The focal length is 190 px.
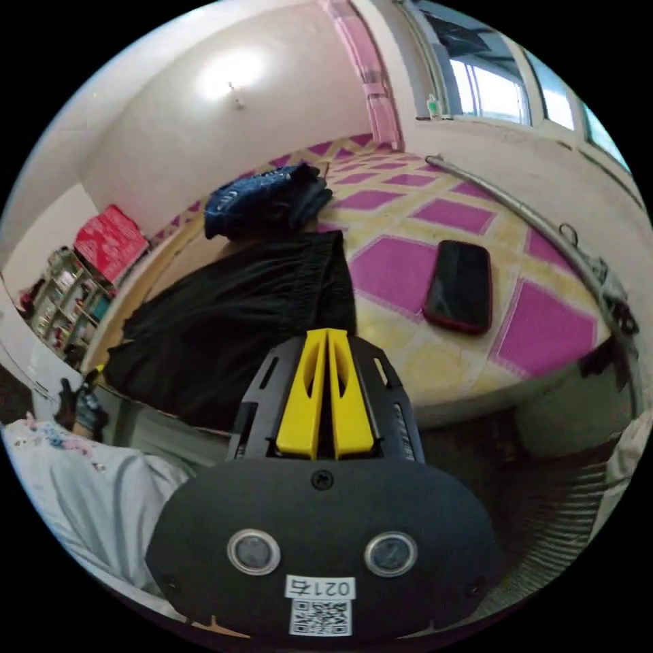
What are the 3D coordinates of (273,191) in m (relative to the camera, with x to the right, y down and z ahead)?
(-0.155, -0.391, 0.442)

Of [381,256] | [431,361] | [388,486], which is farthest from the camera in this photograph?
[381,256]

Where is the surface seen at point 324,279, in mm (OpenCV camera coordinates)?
(-7, -87, 317)

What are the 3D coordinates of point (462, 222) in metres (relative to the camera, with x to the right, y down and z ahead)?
(0.319, -0.259, 0.348)

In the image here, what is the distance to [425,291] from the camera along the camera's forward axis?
0.883ft

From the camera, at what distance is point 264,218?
451mm

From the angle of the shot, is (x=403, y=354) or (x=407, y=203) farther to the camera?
(x=407, y=203)

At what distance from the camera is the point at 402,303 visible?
27.1 cm

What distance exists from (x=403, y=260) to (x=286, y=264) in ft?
0.737

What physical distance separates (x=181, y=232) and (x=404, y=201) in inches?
85.72

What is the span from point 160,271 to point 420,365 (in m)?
1.400

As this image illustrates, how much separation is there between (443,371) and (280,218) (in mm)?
481

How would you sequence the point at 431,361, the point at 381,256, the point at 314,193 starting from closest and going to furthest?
the point at 431,361
the point at 381,256
the point at 314,193

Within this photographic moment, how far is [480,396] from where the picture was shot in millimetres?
170

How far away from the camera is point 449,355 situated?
20.7 cm

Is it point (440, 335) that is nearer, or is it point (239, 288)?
point (440, 335)

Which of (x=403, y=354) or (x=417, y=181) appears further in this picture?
(x=417, y=181)

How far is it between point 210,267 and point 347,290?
499mm

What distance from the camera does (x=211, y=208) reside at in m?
0.509

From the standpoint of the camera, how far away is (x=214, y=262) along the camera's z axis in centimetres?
54.4

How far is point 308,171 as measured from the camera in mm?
450

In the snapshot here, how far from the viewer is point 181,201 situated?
168.2cm

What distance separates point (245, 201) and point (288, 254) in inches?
10.81
